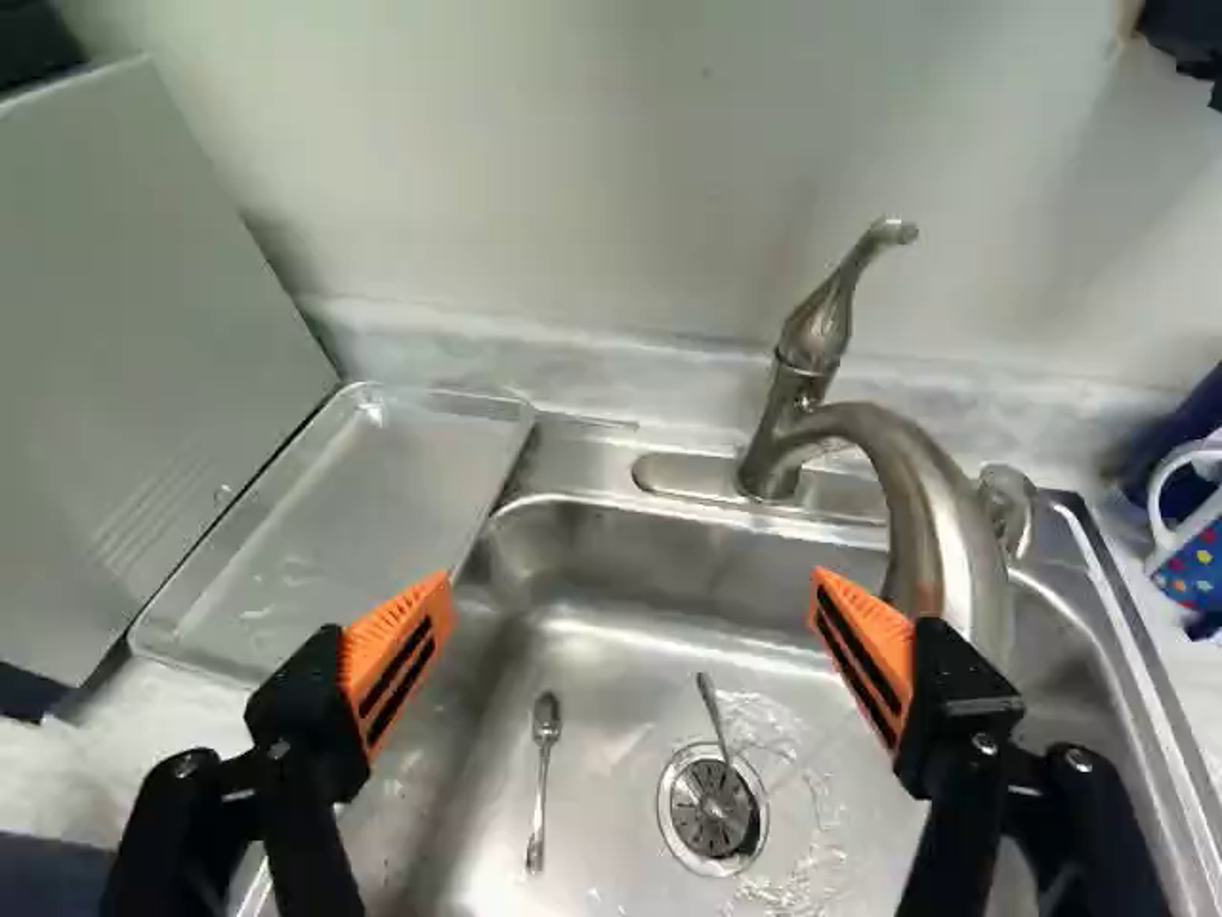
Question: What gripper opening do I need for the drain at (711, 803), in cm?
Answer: 11.3 centimeters

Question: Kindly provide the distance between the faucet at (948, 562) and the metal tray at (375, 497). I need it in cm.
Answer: 46.7 centimeters

